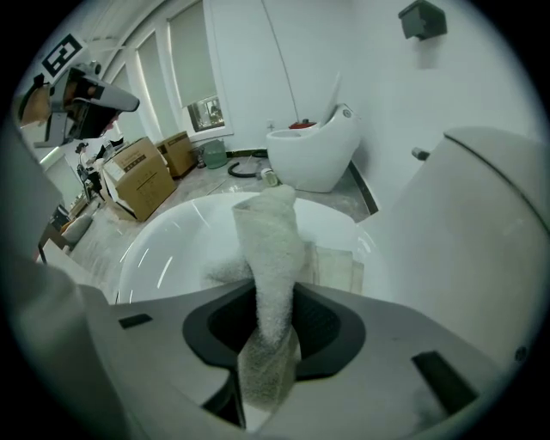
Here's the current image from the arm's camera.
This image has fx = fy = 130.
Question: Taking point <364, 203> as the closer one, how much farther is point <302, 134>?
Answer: 0.5 feet

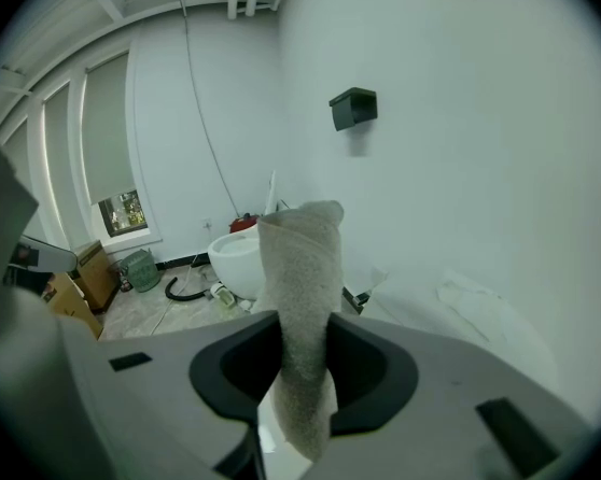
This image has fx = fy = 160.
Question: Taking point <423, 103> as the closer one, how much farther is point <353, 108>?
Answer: 0.5 feet

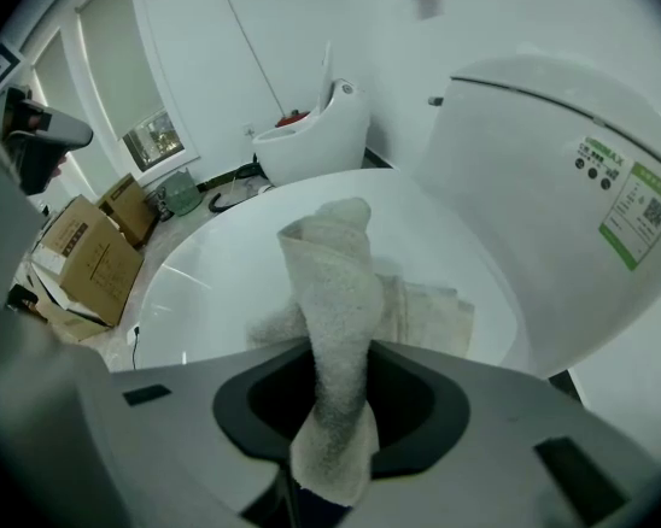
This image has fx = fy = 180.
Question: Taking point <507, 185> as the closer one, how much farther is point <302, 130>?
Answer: 1.9 feet

